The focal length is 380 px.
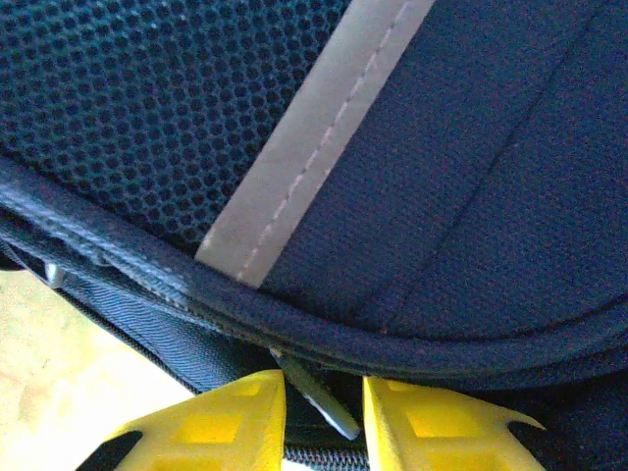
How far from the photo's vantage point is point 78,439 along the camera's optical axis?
158 mm

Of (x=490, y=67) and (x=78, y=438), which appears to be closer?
(x=490, y=67)

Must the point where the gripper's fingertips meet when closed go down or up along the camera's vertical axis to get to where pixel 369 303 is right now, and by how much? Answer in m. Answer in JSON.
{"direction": "up", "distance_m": 0.022}

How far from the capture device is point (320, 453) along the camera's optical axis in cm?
10.5

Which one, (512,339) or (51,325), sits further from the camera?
(51,325)

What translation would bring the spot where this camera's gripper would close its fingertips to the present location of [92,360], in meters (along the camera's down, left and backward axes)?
(0.016, 0.097, -0.068)

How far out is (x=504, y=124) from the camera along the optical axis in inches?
3.24

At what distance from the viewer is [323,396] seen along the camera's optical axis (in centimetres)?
9.4

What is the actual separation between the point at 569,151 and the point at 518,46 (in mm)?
26

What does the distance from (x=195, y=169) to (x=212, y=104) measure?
1.4 centimetres

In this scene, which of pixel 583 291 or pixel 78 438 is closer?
pixel 583 291

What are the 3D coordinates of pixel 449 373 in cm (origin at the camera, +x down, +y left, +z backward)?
(2.9, -2.8, -7.9)

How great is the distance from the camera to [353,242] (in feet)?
0.264

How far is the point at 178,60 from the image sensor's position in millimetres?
79

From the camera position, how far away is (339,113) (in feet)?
0.257

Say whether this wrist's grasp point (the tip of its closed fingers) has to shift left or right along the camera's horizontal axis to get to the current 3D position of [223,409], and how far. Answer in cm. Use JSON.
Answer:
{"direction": "left", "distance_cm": 1.9}

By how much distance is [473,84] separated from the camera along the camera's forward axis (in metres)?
0.081

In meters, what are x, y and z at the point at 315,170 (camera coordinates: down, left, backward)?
(-0.014, 0.000, -0.079)

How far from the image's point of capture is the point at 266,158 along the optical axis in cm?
7.8

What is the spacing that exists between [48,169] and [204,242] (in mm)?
36

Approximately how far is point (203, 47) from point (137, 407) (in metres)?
0.142

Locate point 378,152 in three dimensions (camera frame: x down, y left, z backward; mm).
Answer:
(-17, -13, -80)

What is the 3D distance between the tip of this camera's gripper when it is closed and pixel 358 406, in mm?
14

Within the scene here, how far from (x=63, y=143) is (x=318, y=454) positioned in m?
0.099
